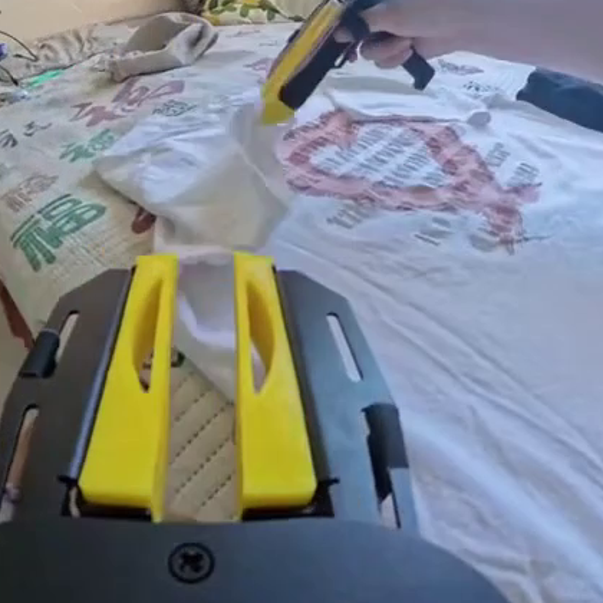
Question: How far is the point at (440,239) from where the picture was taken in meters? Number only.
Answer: 0.342

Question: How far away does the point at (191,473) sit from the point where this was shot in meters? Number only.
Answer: 0.211

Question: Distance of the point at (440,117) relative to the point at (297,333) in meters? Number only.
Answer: 0.590

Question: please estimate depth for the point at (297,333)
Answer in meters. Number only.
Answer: 0.095

